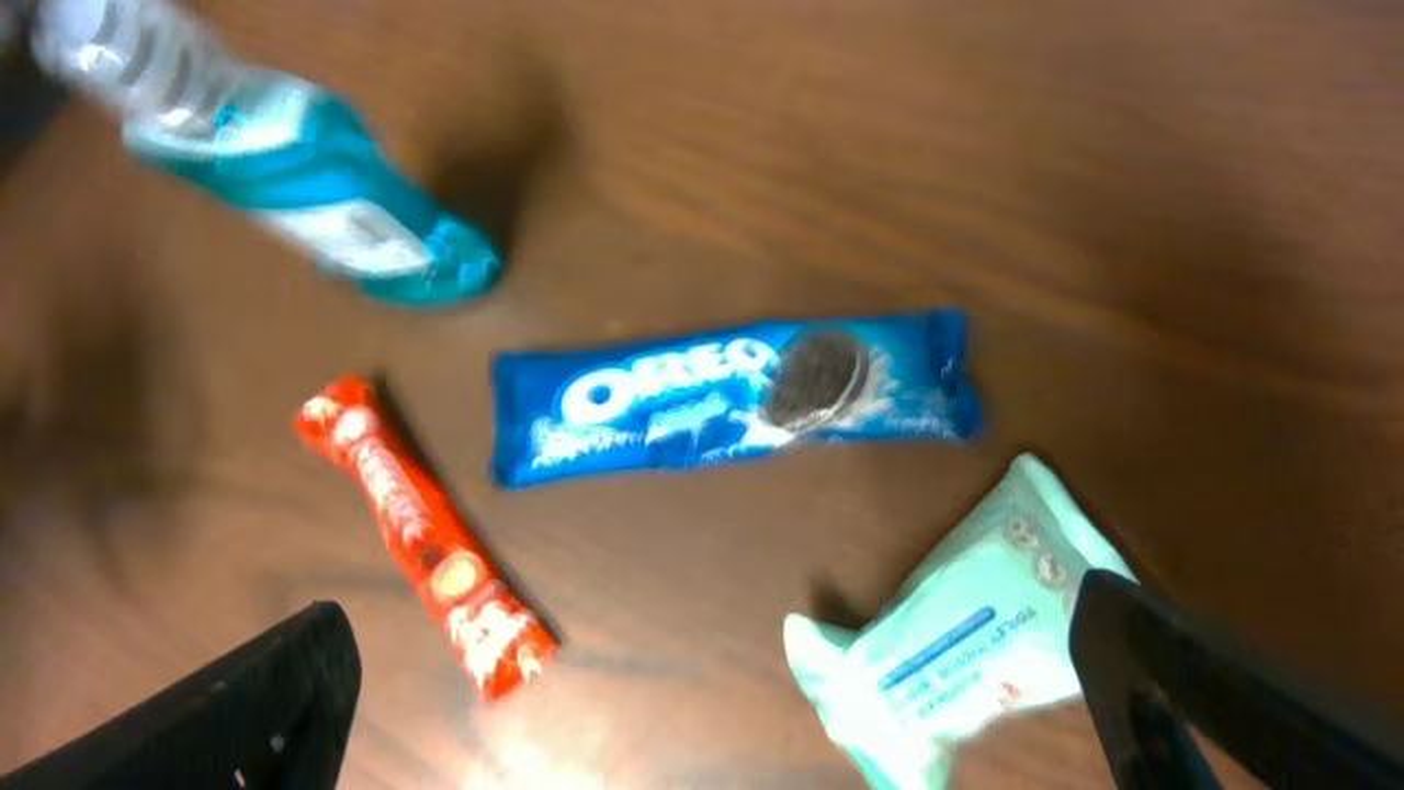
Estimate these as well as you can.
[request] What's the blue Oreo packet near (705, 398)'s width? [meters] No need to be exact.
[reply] About 0.05 m
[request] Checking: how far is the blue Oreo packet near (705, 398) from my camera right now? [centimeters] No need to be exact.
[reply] About 29 cm
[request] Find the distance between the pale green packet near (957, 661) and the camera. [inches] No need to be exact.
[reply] About 10 in
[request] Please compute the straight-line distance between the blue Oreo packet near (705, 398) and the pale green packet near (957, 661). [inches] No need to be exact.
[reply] About 5 in
